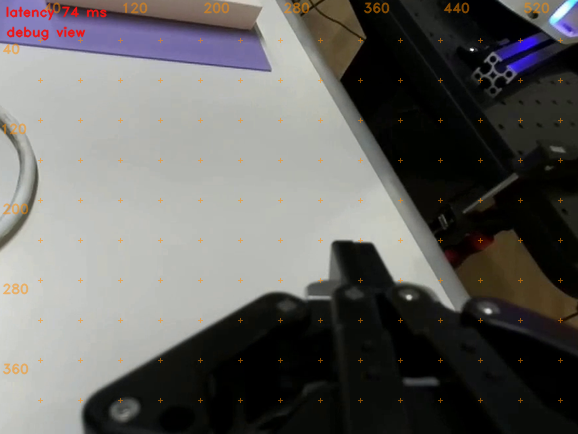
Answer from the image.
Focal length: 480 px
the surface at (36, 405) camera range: 0.220 m.
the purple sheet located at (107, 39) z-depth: 0.375 m.
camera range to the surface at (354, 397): 0.082 m.
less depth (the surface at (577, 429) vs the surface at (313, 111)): The surface at (577, 429).
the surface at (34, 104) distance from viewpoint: 0.314 m.
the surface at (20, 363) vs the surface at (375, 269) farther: The surface at (20, 363).
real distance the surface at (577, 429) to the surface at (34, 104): 0.337 m.
